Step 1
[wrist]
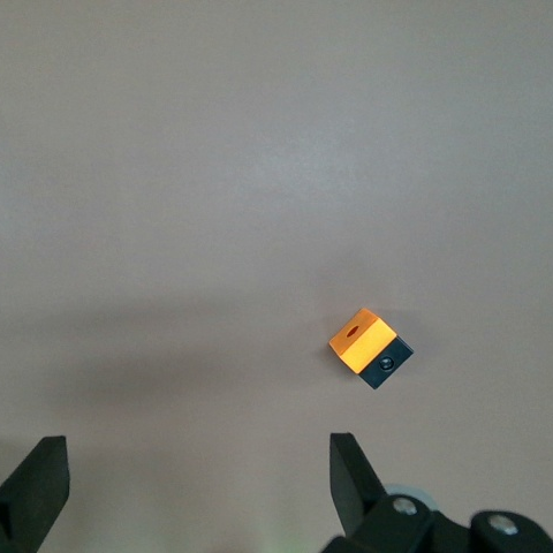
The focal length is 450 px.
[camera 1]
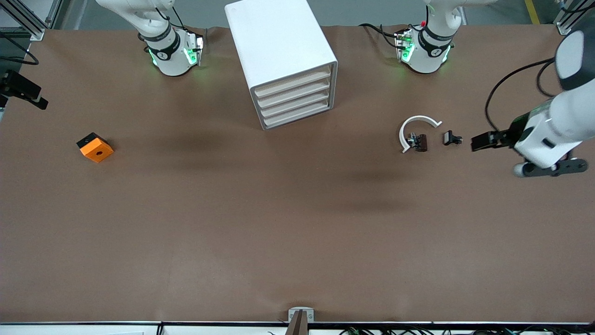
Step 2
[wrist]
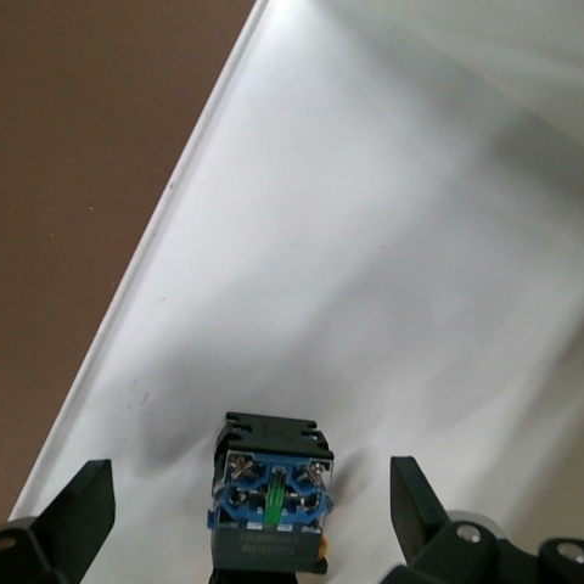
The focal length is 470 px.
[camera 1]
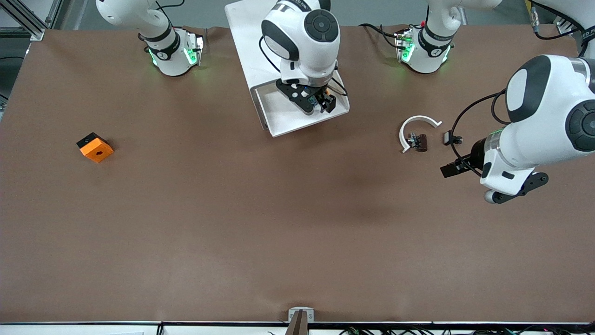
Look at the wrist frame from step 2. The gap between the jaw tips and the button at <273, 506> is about 2.3 centimetres.
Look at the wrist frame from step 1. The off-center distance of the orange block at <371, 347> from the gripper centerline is 19.5 centimetres right.
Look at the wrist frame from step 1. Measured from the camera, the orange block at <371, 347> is 56.2 centimetres away.
